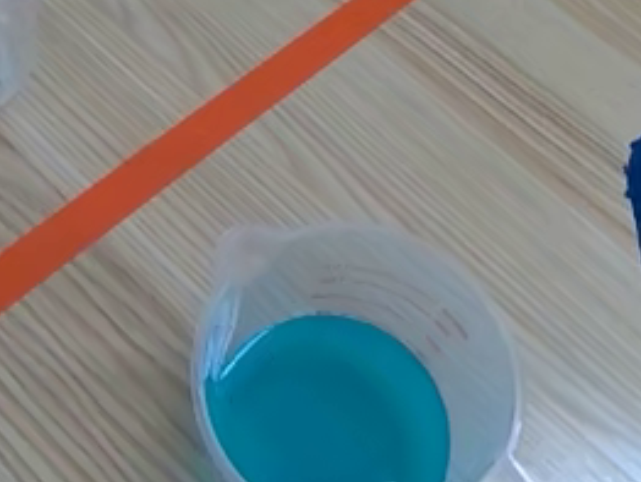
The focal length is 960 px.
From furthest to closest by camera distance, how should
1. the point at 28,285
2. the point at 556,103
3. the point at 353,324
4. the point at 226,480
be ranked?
the point at 556,103 → the point at 28,285 → the point at 353,324 → the point at 226,480

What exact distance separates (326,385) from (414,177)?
109 mm

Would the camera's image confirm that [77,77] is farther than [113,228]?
Yes

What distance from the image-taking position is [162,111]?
404 millimetres

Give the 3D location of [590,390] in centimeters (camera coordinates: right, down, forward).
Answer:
(10.3, 5.6, 37.2)

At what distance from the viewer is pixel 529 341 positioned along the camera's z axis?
377mm

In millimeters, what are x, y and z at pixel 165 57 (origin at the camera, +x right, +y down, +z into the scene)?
(-68, -81, 417)

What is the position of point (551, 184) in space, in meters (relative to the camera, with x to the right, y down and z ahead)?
(0.100, -0.025, 0.414)

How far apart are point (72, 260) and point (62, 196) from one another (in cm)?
2.8

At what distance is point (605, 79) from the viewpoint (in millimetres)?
446

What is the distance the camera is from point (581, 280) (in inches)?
15.51

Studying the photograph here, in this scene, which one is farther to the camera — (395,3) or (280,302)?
(395,3)

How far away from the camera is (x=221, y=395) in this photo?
32.5cm

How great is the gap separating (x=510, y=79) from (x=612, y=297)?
0.11 metres

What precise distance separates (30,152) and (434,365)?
183 mm

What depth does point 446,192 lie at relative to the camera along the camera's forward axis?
404 millimetres

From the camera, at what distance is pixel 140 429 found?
0.34m

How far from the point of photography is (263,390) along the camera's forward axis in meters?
0.33

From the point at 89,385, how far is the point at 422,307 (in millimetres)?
123

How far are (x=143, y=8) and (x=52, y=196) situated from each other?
104mm

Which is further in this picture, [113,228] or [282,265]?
[113,228]

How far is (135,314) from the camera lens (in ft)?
1.18

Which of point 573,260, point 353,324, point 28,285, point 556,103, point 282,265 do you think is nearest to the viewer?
point 282,265
